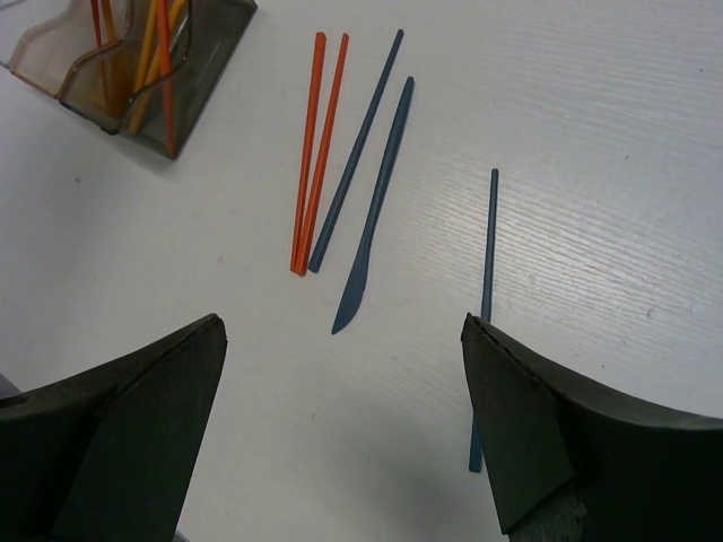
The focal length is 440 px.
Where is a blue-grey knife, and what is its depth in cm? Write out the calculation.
Position in the image: (382, 191)
Opposite edges: (342, 329), (414, 83)
Apparent span = sqrt((414 - 342)^2 + (329 - 83)^2) = 256 px
Physical span: about 18.1 cm
Distance from the camera = focal length * physical span / apparent span = 440 * 18.1 / 256 = 31.1 cm
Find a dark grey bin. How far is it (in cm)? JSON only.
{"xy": [216, 44], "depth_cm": 36.5}
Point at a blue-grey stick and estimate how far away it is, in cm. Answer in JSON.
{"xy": [357, 153], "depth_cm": 32.0}
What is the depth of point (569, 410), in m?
0.075
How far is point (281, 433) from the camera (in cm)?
31.6
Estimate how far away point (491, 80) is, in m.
0.293
